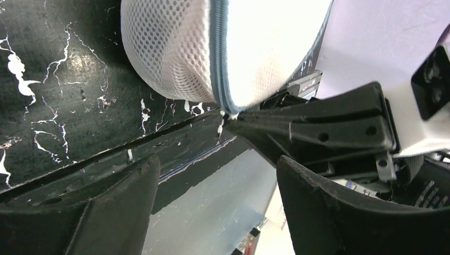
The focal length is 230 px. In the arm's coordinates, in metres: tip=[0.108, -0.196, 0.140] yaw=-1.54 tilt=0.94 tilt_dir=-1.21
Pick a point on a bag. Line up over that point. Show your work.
Bag: at (216, 50)
Going straight down, the gripper lands at: (109, 100)
Error right in the image ≈ 0.021 m
Error up in the image ≈ 0.060 m
Image right, in the arm's axes = (cos(yaw), sin(yaw)) = (cos(-1.54), sin(-1.54)) = (0.031, -1.000)
Image up, in the arm's axes = (-sin(yaw), cos(yaw)) = (1.000, 0.031)
Move = error right × image right + error up × image up = 0.021 × (0.031, -1.000) + 0.060 × (1.000, 0.031) = (0.061, -0.019) m
New position = tip + move = (0.108, -0.196) + (0.061, -0.019) = (0.169, -0.215) m
Distance to move = √(0.061² + (-0.019)²) = 0.064 m
Lined up before moving (within 0.02 m)? 0.064 ≥ 0.02, so no
